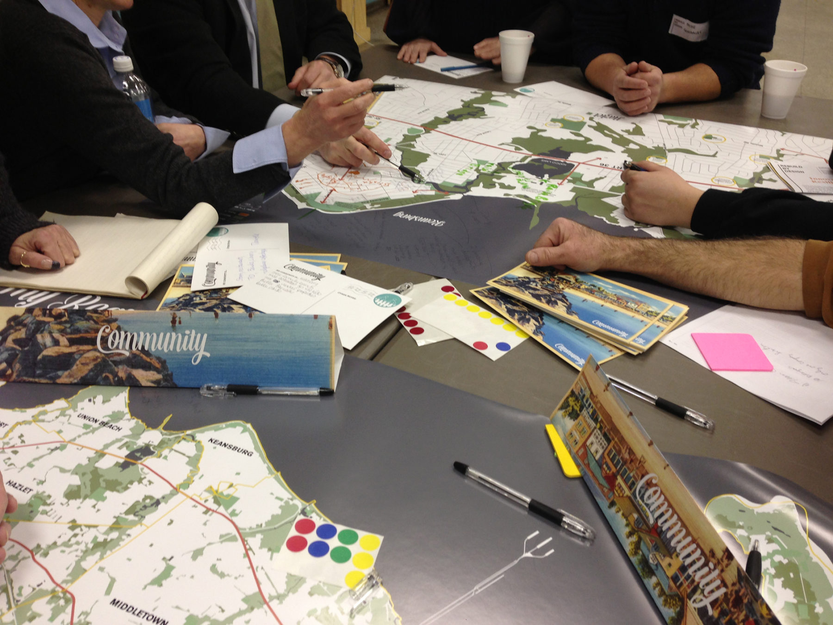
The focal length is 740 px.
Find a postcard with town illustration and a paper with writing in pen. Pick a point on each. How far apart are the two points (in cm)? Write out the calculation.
Postcard with town illustration: at (595, 305), depth: about 87.2 cm
Paper with writing in pen: at (322, 298), depth: about 86.6 cm
Difference in the image plane: about 31.9 cm
Depth difference = 87.2 - 86.6 = 0.6 cm
Distance = sqrt(difference in the image plane^2 + depth difference^2) = sqrt(31.9^2 + 0.6^2) = 31.9 cm
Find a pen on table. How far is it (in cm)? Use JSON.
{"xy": [531, 503], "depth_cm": 65.6}
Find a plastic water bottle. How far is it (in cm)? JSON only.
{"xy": [133, 85], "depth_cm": 115.3}
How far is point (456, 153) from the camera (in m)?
1.225
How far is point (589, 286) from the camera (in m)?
0.908
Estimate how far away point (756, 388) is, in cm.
77.9
